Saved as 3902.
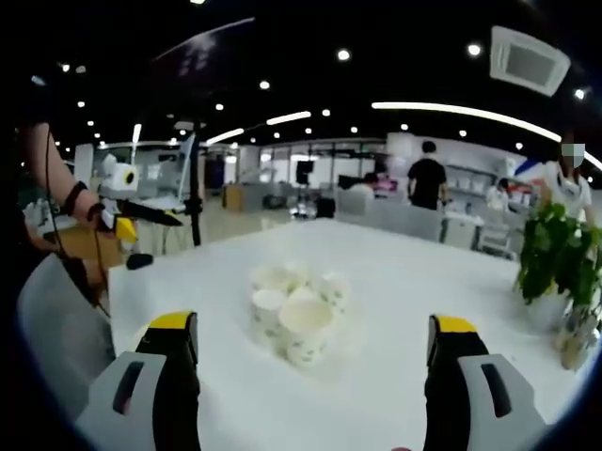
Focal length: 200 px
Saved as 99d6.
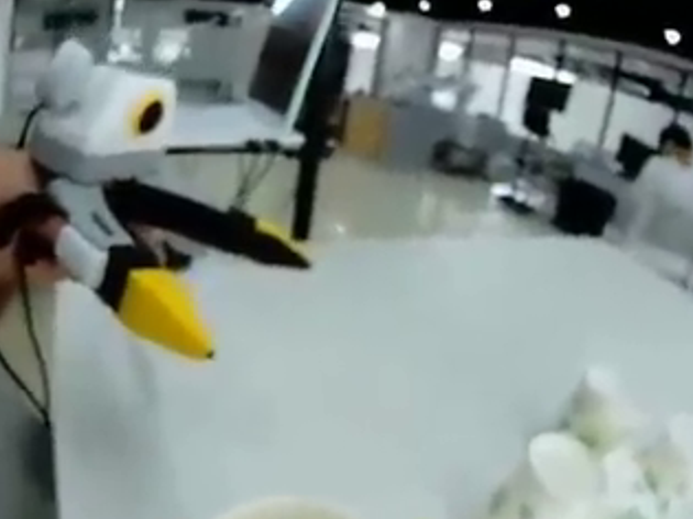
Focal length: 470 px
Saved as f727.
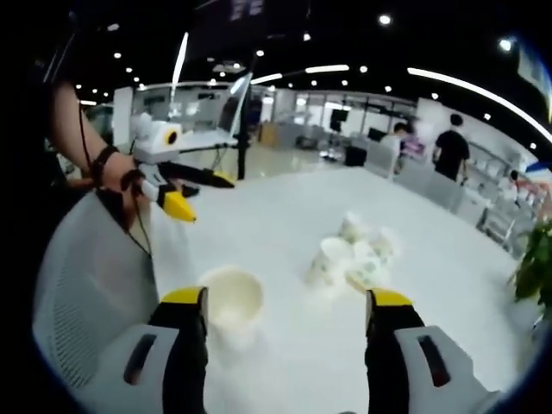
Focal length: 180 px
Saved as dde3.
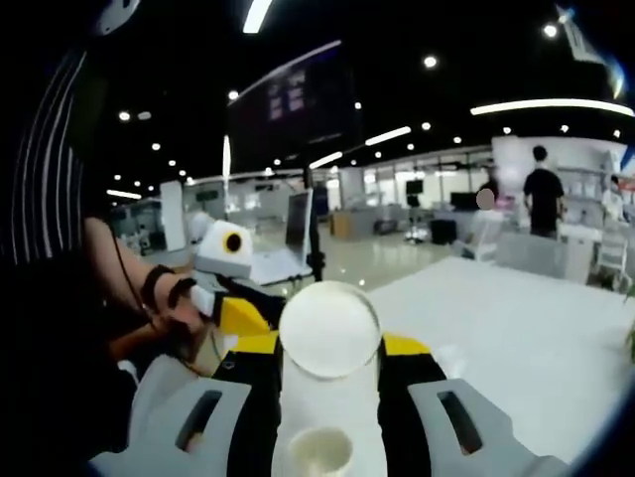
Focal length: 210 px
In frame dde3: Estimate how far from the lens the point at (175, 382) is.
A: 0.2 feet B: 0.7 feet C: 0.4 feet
B
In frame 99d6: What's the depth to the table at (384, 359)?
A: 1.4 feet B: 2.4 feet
A
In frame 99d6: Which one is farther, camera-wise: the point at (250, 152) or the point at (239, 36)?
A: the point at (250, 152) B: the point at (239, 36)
B
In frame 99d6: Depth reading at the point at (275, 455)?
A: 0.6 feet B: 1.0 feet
B
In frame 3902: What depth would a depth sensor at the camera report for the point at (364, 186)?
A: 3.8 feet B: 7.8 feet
B
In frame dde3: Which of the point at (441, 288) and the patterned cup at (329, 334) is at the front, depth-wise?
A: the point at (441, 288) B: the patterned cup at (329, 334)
B
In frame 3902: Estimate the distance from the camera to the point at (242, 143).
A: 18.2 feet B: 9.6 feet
A
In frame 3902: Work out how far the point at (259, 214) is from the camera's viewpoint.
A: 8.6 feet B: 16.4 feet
B
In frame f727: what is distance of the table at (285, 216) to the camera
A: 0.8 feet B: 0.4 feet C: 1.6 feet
C
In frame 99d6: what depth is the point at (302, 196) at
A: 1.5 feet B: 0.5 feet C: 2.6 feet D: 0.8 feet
C
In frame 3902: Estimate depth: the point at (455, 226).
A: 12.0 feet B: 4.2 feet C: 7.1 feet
C
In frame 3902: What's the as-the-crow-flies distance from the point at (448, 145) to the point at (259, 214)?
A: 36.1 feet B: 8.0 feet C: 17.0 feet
C
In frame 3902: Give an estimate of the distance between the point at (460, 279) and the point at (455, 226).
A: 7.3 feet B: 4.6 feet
A
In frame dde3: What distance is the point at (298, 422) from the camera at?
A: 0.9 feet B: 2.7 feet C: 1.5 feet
A
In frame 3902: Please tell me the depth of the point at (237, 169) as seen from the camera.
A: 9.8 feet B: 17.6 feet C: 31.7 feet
B
